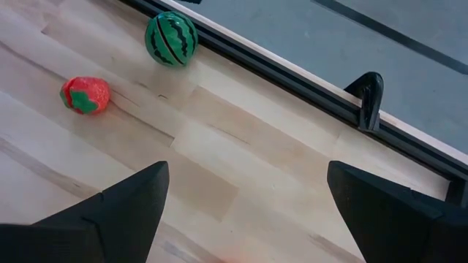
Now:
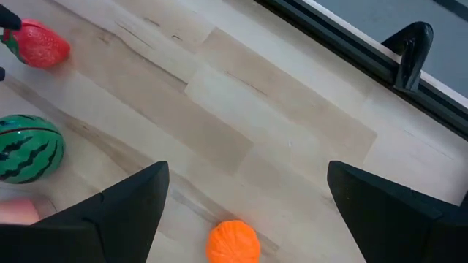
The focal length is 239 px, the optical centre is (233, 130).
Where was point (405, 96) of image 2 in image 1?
[372, 135]
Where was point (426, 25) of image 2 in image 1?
[377, 75]
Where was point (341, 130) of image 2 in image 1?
[319, 170]
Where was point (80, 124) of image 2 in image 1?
[72, 182]
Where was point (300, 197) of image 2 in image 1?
[287, 238]
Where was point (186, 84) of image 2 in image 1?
[173, 138]
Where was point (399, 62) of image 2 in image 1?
[360, 106]
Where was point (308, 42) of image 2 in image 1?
[281, 93]
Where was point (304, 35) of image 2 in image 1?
[276, 87]
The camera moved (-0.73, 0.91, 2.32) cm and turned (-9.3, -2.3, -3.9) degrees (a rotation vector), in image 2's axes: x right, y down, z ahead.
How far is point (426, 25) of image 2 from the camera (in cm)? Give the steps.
Match in image 1: (377, 75)
Lens distortion: small
Corrected for the turn = (377, 75) rotated by (9.3, 2.3, 3.9) degrees = (403, 41)
Parallax in x = 403 - 426 = -23 px
Pixels from centre = 403 - 233 = 170 px
Depth = (focal length * move right - pixels from centre * move ahead) / parallax = (239 * (-0.73) - 170 * 2.32) / (-23) = (-174.47 - 394.4) / (-23) = -568.87 / (-23) = 24.7 cm
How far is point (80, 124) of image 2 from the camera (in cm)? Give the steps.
Match in image 1: (72, 182)
Lens distortion: small
Corrected for the turn = (72, 182) rotated by (9.3, 2.3, 3.9) degrees = (87, 131)
Parallax in x = 87 - 80 = 7 px, too small to triangulate
Estimated depth: about 25.4 cm
